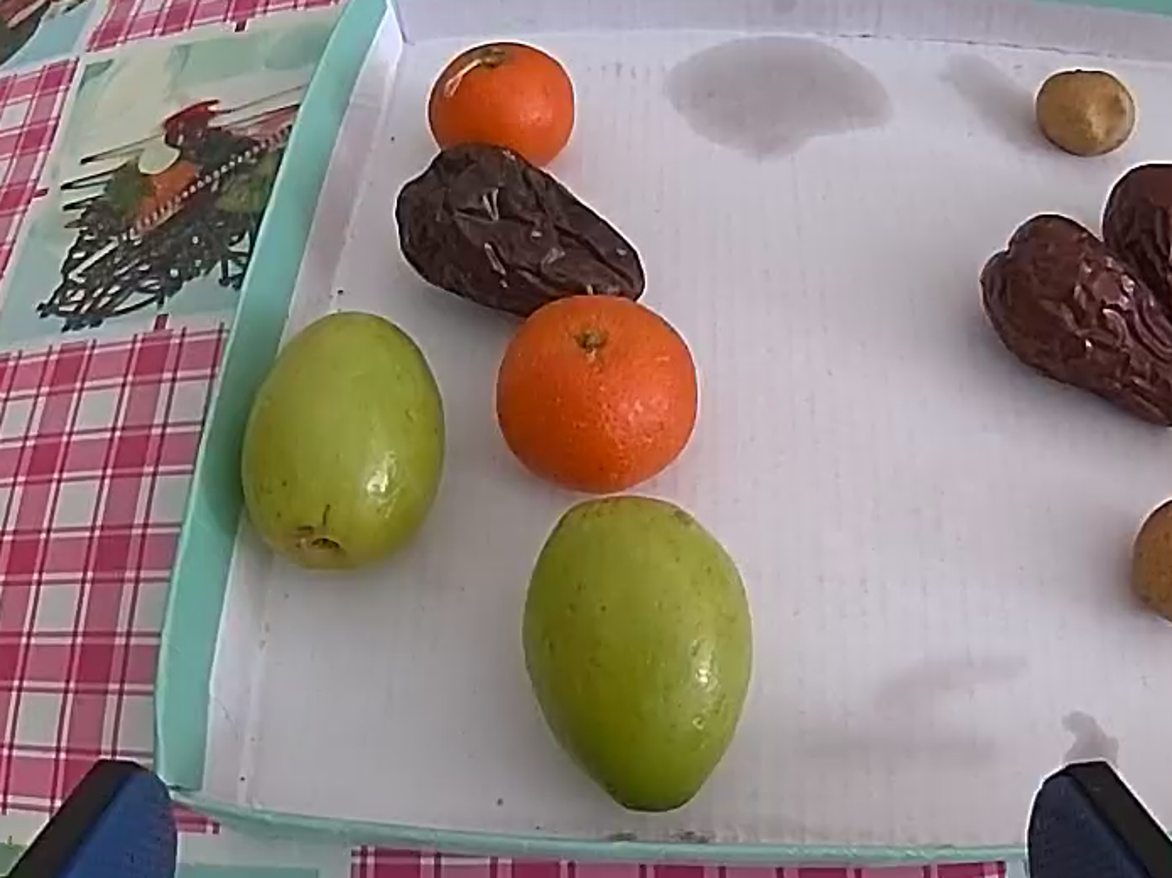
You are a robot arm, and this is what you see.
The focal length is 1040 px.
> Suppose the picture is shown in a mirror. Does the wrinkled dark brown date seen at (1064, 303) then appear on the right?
no
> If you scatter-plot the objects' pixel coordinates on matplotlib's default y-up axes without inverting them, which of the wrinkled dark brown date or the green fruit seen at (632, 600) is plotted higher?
the green fruit
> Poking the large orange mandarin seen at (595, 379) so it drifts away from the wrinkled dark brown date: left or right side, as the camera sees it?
right
